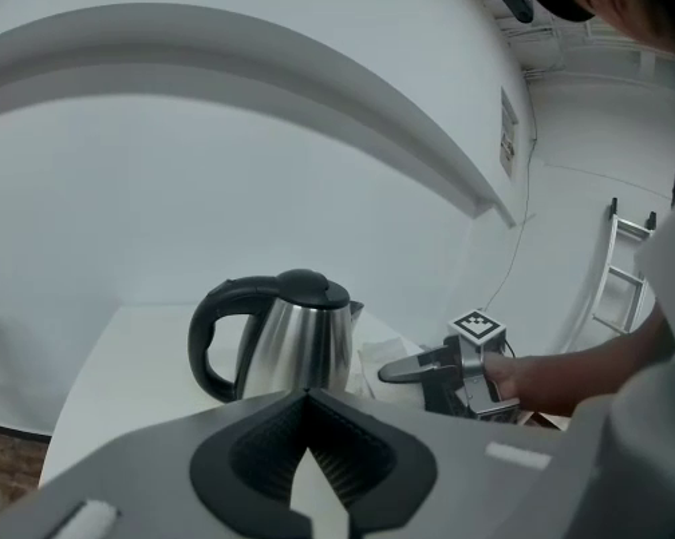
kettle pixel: (285, 340)
